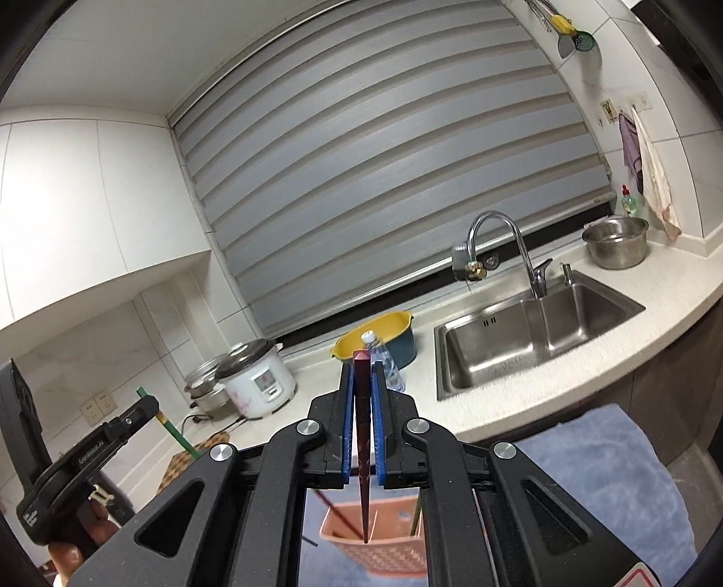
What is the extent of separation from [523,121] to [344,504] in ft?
3.964

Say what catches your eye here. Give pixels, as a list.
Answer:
- blue towel (601, 478)
- pink basket (384, 548)
- dark red chopstick (362, 433)

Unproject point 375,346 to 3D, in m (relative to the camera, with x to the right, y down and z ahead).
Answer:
(0.029, 0.102, 0.666)

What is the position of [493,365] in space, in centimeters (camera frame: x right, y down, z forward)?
(44.9, 21.2, 87.4)

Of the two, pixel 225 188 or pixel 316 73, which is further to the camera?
pixel 225 188

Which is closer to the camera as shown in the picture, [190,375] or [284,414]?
[284,414]

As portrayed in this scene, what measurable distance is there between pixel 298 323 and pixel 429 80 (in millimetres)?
1127

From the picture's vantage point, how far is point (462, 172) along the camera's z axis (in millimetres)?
864

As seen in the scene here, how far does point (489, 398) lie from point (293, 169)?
100.3 cm

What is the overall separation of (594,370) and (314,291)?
3.229 feet

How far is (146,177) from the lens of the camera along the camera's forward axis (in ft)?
2.680

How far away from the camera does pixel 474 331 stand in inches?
35.24

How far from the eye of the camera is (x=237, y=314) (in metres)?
1.190

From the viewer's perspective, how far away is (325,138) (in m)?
0.914

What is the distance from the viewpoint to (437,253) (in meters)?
0.976

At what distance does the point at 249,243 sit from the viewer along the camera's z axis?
1.109 meters

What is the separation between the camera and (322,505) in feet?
1.557
